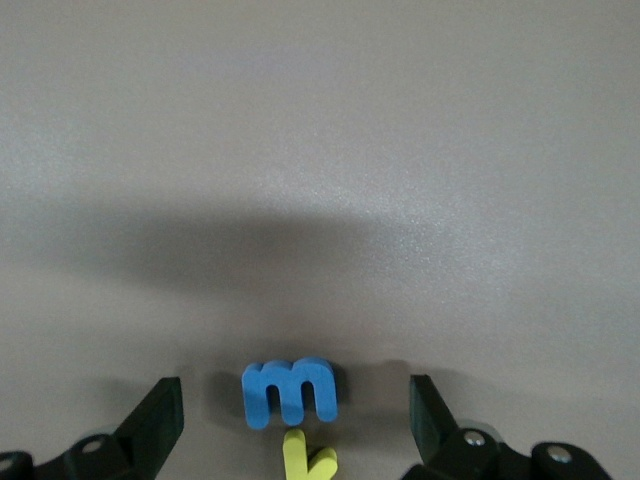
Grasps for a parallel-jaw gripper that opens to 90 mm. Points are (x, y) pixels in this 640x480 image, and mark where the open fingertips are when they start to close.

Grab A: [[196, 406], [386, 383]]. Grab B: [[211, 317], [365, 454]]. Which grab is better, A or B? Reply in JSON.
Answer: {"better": "A", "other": "blocked"}

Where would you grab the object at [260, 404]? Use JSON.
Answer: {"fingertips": [[187, 407], [390, 364]]}

